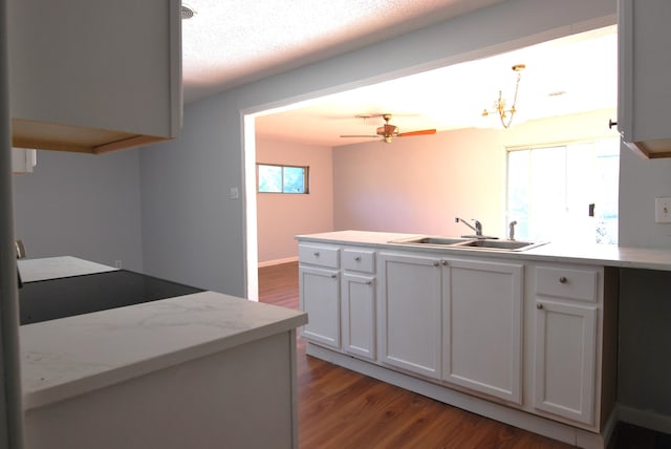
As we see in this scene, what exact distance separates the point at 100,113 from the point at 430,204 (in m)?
6.89

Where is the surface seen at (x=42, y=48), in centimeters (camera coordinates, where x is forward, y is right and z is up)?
(54, -40, 24)

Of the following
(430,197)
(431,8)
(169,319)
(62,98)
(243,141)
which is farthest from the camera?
(430,197)

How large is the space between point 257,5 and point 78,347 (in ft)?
6.93

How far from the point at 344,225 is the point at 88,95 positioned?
26.3ft

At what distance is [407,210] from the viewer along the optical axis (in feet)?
24.7

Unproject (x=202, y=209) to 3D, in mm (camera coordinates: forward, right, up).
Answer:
(4172, -1384, 159)

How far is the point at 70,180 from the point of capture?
4590mm

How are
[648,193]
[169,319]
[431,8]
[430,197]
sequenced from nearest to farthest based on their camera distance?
[169,319]
[648,193]
[431,8]
[430,197]

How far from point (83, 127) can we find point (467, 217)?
21.8ft

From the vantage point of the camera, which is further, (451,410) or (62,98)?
(451,410)

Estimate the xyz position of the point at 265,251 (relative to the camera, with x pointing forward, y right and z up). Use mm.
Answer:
(7324, -1277, -490)

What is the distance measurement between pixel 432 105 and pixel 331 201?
420cm

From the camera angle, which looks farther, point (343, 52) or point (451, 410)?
point (343, 52)

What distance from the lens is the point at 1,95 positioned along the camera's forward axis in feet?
1.60

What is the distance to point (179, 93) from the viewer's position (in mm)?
700

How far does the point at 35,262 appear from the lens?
204 cm

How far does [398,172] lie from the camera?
299 inches

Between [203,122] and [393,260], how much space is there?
2.78 metres

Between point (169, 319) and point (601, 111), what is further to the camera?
point (601, 111)

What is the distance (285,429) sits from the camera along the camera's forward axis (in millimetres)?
963

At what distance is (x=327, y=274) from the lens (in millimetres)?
2717

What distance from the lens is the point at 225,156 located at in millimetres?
3883
